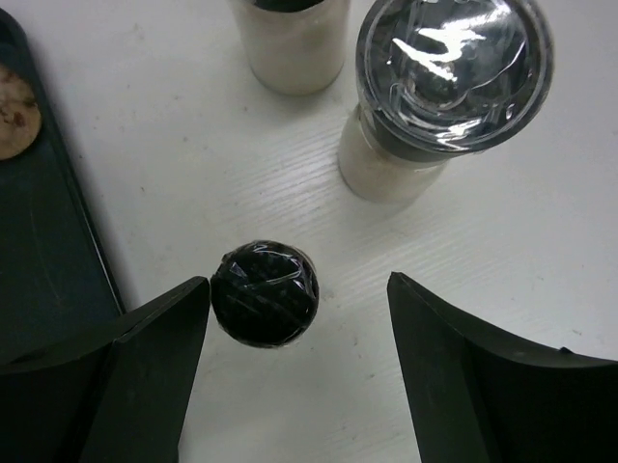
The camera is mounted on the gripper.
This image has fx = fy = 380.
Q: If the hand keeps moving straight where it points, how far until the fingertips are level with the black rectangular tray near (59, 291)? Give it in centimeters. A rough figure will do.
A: 5 cm
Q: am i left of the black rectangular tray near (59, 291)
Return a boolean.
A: false
